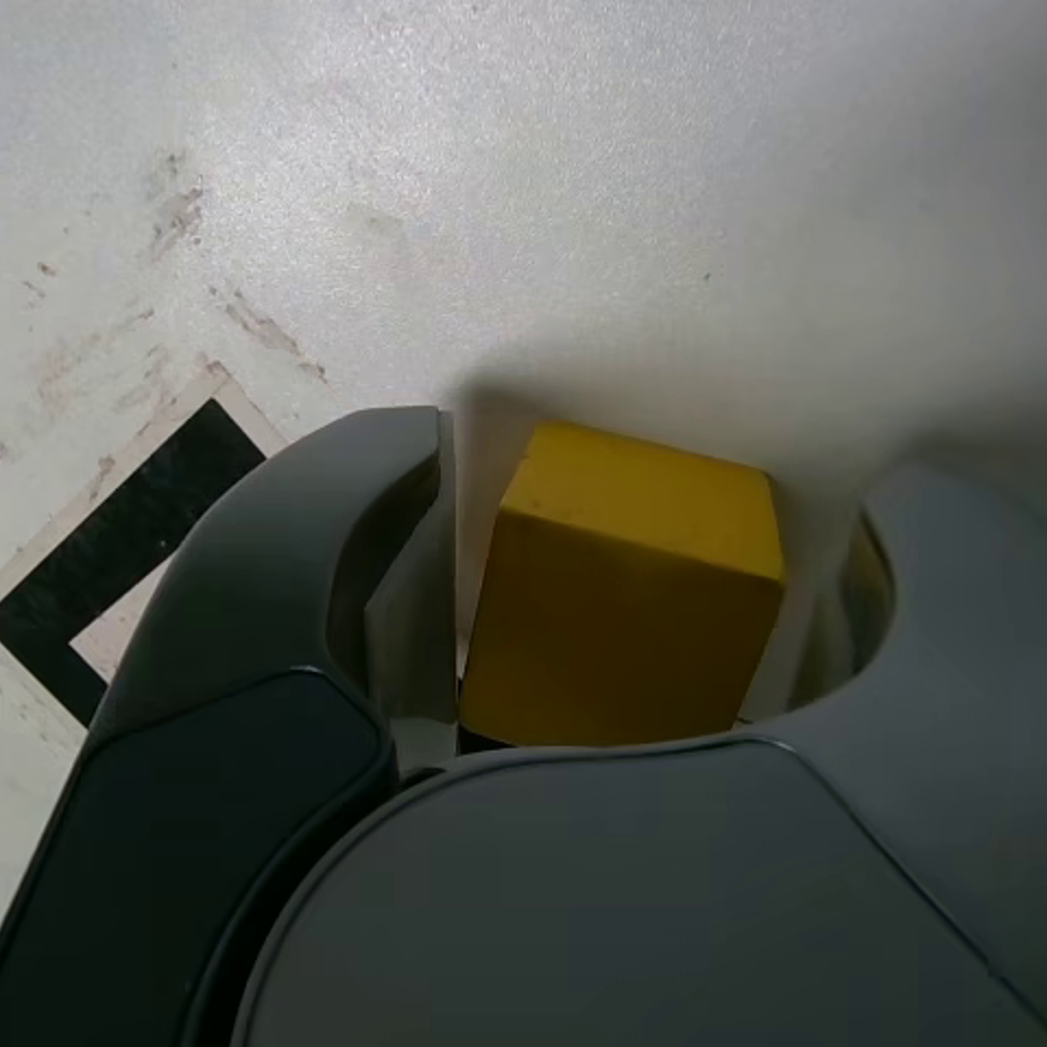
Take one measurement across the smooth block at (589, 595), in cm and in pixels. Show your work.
Real size ~ 3.8 cm
Endpoints: (485, 571), (769, 639)
Apparent size = sqrt((769 - 485)**2 + (639 - 571)**2) = 292 px
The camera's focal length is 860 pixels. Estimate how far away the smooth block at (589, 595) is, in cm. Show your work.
Depth = focal length * real size / apparent size = 860 * 3.8 / 292 = 11.2 cm
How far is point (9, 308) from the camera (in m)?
0.17
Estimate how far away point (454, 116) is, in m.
0.13
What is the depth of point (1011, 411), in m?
0.13
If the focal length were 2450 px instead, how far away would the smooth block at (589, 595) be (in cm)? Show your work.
Depth = focal length * real size / apparent size = 2450 * 3.8 / 292 = 31.9 cm
